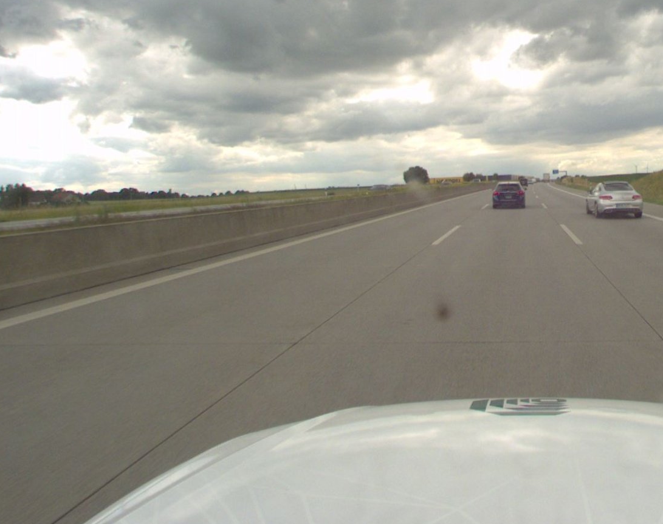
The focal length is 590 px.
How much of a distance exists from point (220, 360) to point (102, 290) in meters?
5.00

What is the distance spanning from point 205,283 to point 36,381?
15.1 ft

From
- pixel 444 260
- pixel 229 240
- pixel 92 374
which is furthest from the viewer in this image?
pixel 229 240

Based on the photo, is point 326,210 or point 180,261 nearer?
point 180,261

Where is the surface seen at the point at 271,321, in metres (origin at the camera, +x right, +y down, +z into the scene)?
(-0.56, 0.63, 7.20)

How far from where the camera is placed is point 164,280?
10894 millimetres

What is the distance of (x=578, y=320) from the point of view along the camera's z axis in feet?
19.5

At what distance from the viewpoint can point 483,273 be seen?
9.42 m

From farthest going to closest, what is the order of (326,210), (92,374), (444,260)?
(326,210) > (444,260) > (92,374)

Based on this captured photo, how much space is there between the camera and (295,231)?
1812 centimetres

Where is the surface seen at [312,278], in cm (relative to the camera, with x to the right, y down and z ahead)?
(-22, 24, 1010)

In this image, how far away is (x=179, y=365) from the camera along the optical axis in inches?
227

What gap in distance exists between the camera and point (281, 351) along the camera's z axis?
5941 mm

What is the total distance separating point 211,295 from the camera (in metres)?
9.09

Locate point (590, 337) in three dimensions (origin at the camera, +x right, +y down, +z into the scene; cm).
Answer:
(244, 75, 533)

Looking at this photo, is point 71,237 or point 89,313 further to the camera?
point 71,237

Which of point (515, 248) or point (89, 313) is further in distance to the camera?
point (515, 248)

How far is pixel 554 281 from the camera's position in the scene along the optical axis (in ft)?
27.4

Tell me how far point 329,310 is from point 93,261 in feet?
15.3

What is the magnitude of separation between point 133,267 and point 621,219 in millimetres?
15986

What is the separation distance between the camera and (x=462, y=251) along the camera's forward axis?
12.5 meters

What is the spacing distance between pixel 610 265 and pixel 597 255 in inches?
51.6

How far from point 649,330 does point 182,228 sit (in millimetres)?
9694
